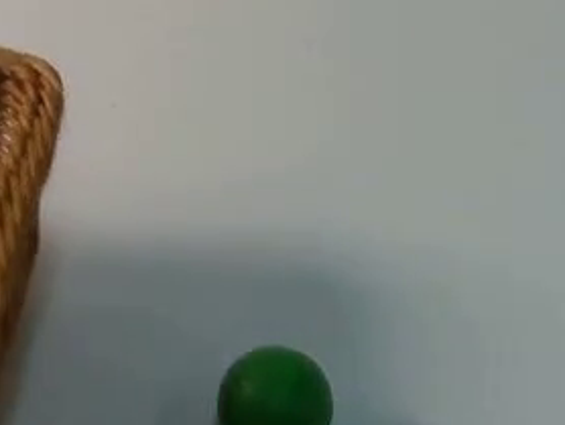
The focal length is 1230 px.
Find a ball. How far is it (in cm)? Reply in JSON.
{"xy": [273, 403], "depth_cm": 45.0}
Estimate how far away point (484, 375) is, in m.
0.506
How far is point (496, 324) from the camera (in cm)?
52.4
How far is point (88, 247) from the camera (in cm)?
55.5
